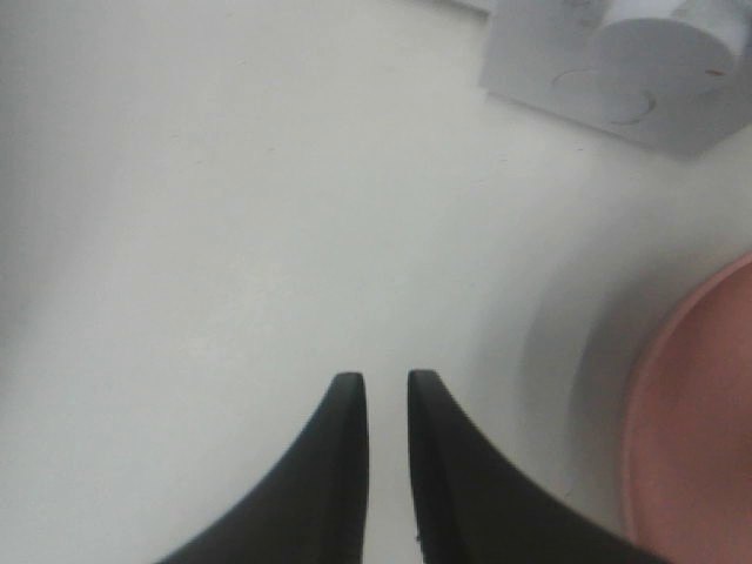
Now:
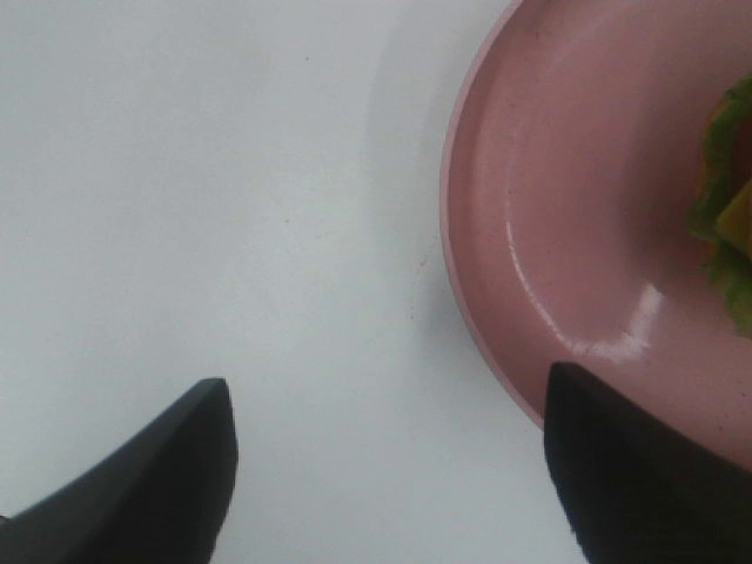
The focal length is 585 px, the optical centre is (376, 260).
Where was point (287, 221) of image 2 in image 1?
hidden
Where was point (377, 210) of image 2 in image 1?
[524, 440]
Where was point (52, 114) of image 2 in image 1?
[214, 296]
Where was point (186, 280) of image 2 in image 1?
hidden
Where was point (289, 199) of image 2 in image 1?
hidden
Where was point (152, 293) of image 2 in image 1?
hidden
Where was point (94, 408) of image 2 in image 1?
out of view
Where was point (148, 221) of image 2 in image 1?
[293, 415]
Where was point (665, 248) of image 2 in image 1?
out of view
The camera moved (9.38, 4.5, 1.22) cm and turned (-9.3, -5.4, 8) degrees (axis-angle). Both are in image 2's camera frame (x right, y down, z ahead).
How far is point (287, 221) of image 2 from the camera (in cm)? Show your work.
In image 1: hidden, so can't triangulate
Depth by eye ≈ 24.6 cm
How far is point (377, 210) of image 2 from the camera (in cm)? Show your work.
In image 1: (524, 440)
Lens distortion: small
With the camera's turn undone = (524, 440) rotated by (9.3, 5.4, -8) degrees = (595, 318)
Disparity in x = 595 - 377 = 218 px
Pixels from centre = 595 - 376 = 219 px
Depth = (focal length * move right - pixels from centre * move ahead) / disparity = (585 * 9.38 - 219 * 1.22) / 218 = (5487.3 - 267.18) / 218 = 5220.12 / 218 = 23.9 cm
